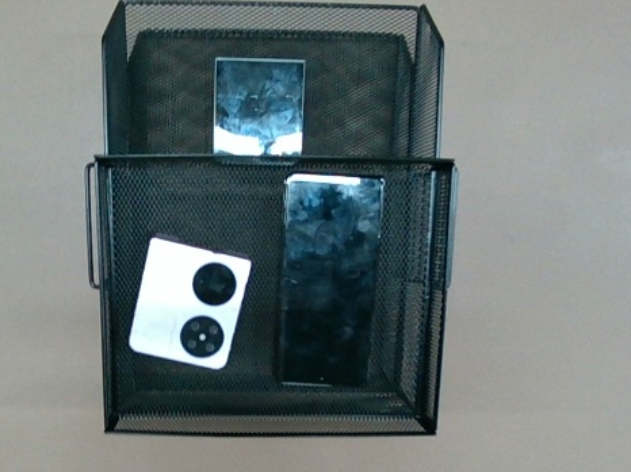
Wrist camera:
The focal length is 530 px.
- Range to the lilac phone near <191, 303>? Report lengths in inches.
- 15.0 inches
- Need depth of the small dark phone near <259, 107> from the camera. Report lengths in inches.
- 16.9 inches
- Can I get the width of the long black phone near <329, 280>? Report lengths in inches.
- 2.7 inches
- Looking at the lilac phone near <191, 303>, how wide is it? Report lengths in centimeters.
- 7.4 centimeters
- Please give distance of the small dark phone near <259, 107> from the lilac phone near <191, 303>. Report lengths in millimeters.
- 176 millimeters
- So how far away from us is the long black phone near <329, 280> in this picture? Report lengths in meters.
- 0.384 meters
